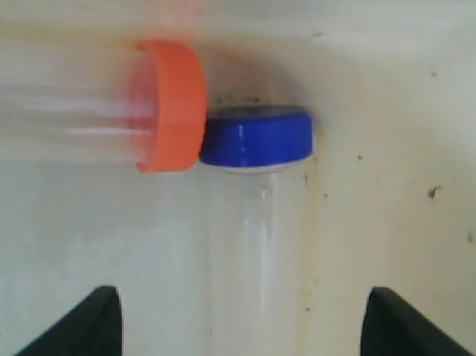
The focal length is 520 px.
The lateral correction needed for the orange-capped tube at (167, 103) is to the left.
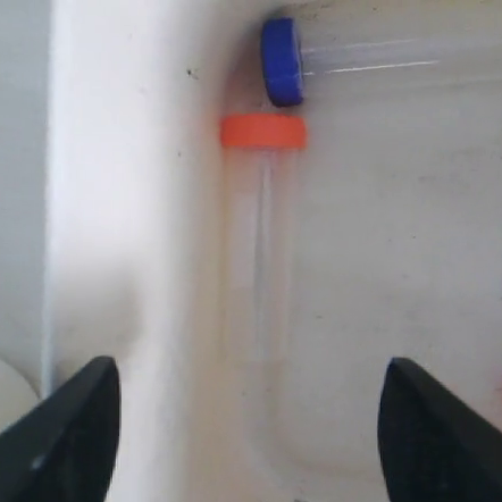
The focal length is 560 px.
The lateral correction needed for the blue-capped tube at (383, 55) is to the right.
